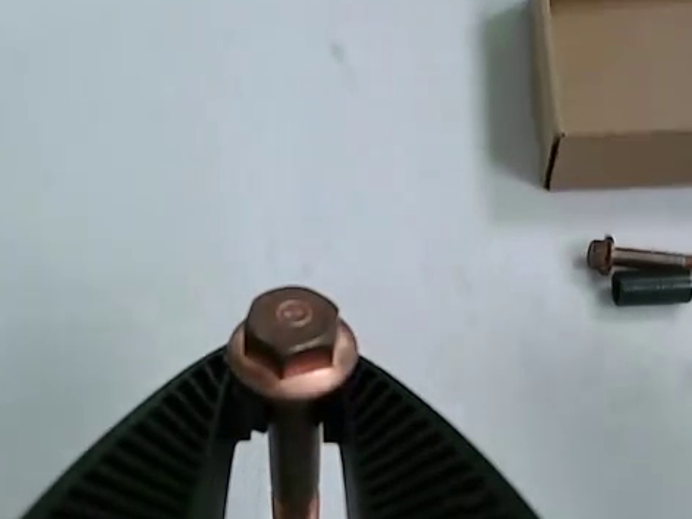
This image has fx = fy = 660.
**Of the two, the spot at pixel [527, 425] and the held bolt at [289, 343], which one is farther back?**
the spot at pixel [527, 425]

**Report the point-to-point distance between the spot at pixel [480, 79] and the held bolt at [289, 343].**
35.1 cm

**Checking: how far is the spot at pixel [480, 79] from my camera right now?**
42.4 cm

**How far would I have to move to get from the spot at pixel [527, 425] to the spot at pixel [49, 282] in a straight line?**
29.0 cm

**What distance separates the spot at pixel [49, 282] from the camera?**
40.3 cm

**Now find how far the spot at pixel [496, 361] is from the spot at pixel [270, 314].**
24.6 cm

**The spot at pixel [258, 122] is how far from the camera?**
43.6 cm

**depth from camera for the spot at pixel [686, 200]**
36.6 cm

